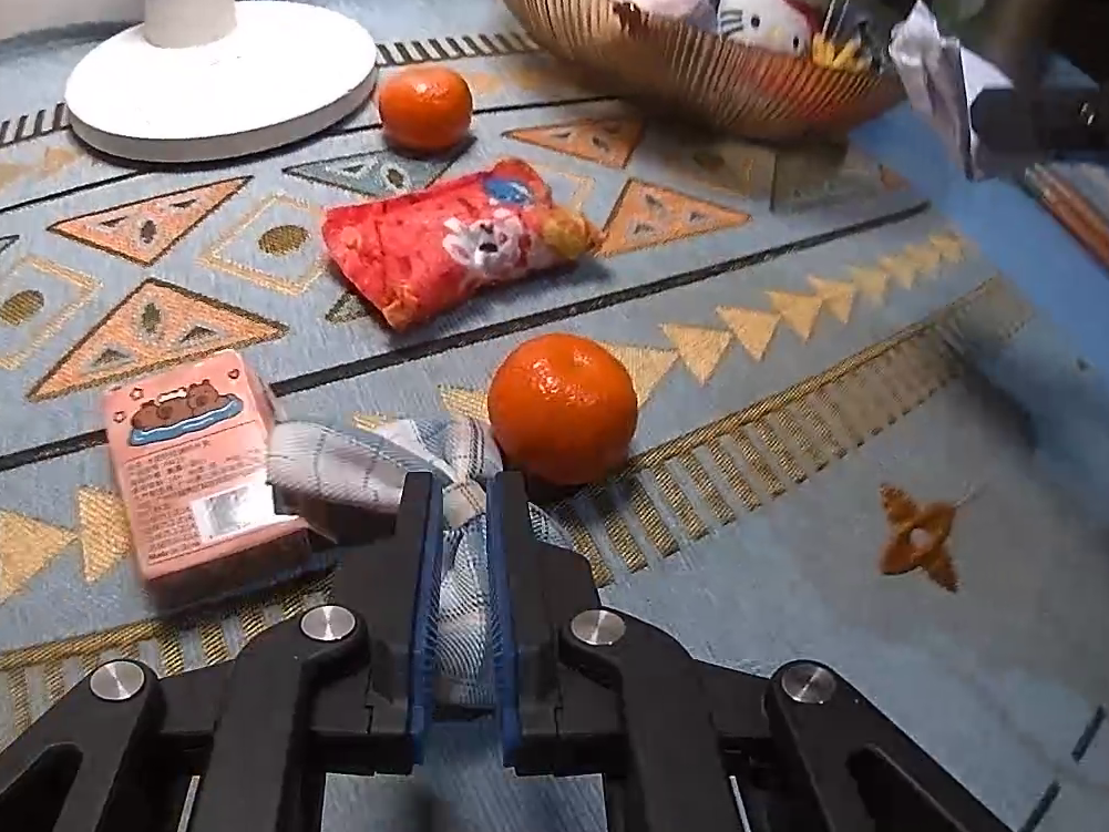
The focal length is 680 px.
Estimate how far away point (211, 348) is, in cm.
20.2
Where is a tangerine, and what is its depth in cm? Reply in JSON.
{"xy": [563, 406], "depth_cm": 16.3}
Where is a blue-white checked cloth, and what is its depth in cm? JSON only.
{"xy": [335, 465], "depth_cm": 14.3}
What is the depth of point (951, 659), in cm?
14.2
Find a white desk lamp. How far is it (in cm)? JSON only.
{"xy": [212, 80], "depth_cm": 28.9}
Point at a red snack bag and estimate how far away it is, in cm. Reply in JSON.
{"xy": [414, 255], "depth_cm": 20.9}
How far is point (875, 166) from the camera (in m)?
0.336
